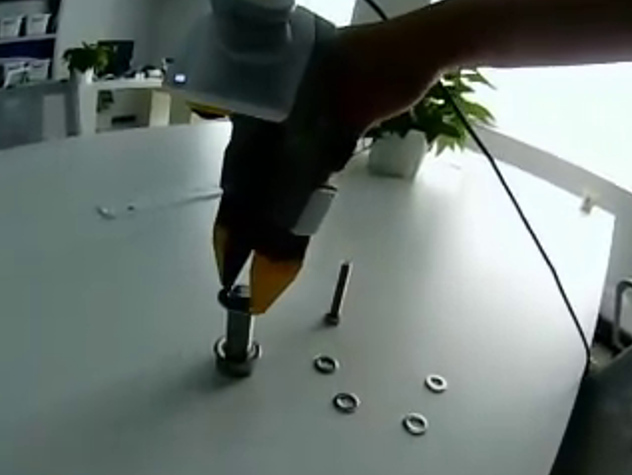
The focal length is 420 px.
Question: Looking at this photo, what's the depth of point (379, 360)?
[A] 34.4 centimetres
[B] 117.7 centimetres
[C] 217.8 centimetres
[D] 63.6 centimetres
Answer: A

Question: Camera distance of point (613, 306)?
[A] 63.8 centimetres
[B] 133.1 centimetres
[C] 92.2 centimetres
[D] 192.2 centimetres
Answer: B

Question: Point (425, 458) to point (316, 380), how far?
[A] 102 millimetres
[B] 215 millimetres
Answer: A

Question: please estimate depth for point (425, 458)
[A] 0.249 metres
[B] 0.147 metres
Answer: A

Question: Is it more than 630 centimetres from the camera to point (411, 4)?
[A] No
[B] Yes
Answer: A

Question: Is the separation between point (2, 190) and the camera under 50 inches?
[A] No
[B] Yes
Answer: B

